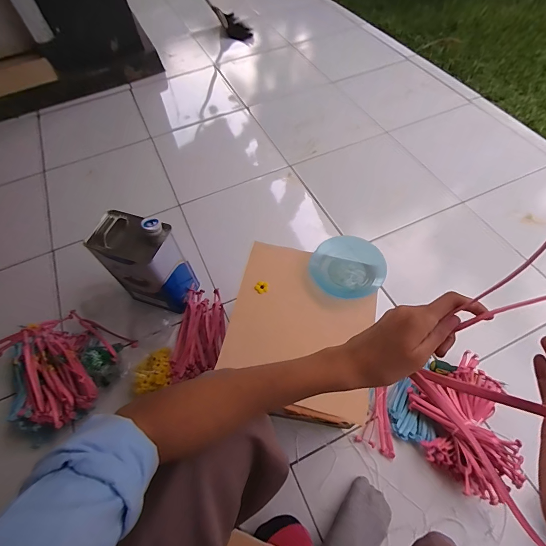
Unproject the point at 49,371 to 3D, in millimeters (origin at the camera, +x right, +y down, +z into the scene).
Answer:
(-514, 226, 728)

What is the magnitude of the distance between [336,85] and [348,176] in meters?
0.410

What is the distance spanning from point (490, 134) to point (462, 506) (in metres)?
1.154

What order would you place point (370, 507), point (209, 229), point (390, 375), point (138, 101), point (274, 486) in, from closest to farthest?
1. point (390, 375)
2. point (274, 486)
3. point (370, 507)
4. point (209, 229)
5. point (138, 101)

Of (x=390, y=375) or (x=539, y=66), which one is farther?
(x=539, y=66)

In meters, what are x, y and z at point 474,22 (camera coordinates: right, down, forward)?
(1.149, -1.430, 1.807)

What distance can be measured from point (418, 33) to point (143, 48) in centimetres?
151.0

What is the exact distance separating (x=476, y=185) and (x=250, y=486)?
1.116 metres

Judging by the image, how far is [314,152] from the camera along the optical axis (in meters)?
1.095

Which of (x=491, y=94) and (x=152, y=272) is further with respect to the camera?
(x=491, y=94)

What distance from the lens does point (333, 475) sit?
0.615m

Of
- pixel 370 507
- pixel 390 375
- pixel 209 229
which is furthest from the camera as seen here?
pixel 209 229

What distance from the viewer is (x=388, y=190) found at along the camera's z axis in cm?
110.3

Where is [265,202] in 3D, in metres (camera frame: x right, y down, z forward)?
(-0.025, -0.227, 1.020)

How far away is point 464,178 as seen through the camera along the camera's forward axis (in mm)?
1072

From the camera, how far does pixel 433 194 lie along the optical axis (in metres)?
1.055

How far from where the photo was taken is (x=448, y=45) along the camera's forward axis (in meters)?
1.734

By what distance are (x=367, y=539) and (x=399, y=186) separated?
0.969 meters

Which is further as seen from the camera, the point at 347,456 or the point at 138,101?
the point at 138,101

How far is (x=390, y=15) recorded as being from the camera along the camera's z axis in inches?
76.94

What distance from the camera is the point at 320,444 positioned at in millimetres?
646

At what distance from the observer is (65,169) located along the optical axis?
107.8 centimetres

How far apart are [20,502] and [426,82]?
6.437 feet
